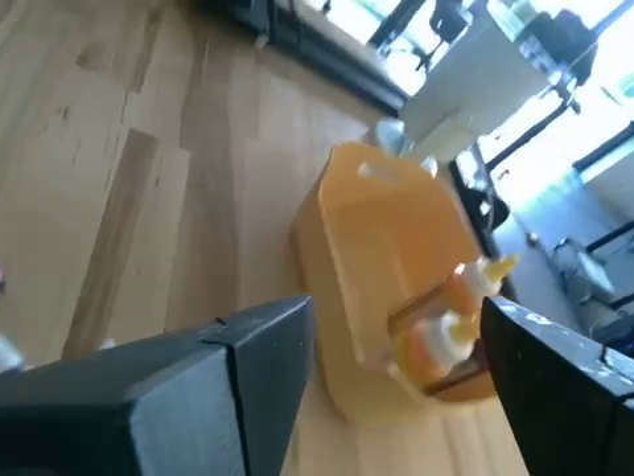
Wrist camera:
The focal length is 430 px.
Prompt: Given pixel column 484, row 239 and pixel column 241, row 168, return the one farther from the camera.
(A) pixel column 484, row 239
(B) pixel column 241, row 168
Response: (A)

Prompt: Estimate depth: pixel column 259, row 393.
(A) 28.3 cm
(B) 57.3 cm
(C) 6.9 cm
(D) 14.0 cm
Response: (C)

Prompt: Which one's further back, pixel column 156, row 36 or pixel column 243, row 431?
(A) pixel column 243, row 431
(B) pixel column 156, row 36
Response: (B)

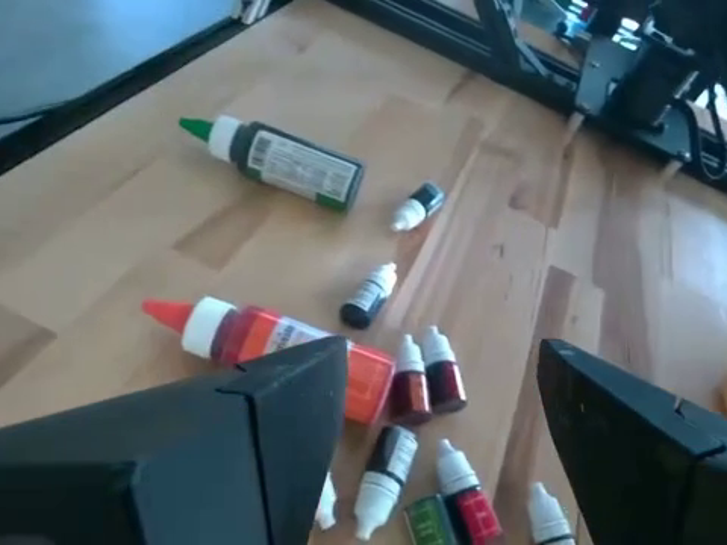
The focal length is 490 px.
Prompt: Given pixel column 385, row 436 and pixel column 308, row 273, return the one farther from the camera.
(A) pixel column 385, row 436
(B) pixel column 308, row 273
Response: (B)

Prompt: Estimate depth: pixel column 212, row 156.
(A) 33.4 cm
(B) 22.1 cm
Response: (A)

Prompt: Which one's further back, pixel column 668, row 454 or pixel column 679, row 392?
(A) pixel column 679, row 392
(B) pixel column 668, row 454
Response: (A)

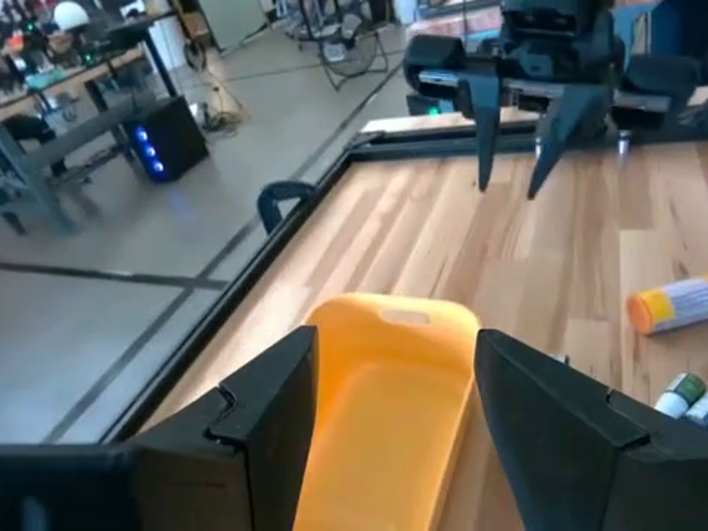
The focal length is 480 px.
Prompt: Given pixel column 86, row 165 and pixel column 668, row 342, return the one farther from the camera.
(A) pixel column 86, row 165
(B) pixel column 668, row 342
Response: (A)

Prompt: Estimate depth: pixel column 306, row 126.
(A) 3908.9 cm
(B) 1780.9 cm
(C) 369.7 cm
(D) 811.4 cm
Response: (C)

Prompt: Which one's further back, pixel column 521, row 397 or pixel column 545, row 146?
(A) pixel column 521, row 397
(B) pixel column 545, row 146
Response: (B)

